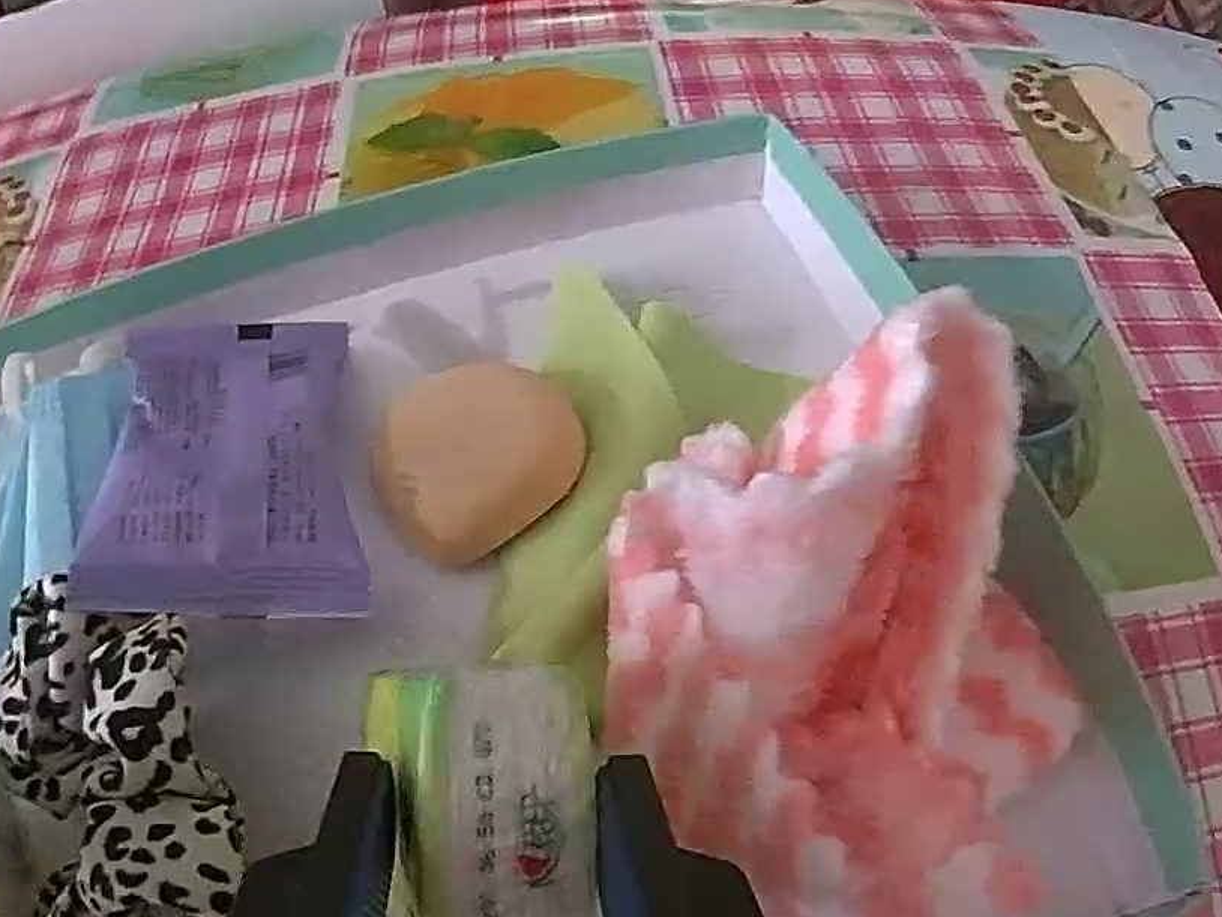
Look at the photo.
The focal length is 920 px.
Query: If the gripper were directly over the peach sponge but should be over the purple sachet at (225,484), which way should it shift to correct the error, left or right?
[A] left
[B] right
Result: A
Query: If the purple sachet at (225,484) and the peach sponge were packed in a box in reverse order from how the photo shows them, which side would the purple sachet at (225,484) be on, left or right?
[A] right
[B] left
Result: A
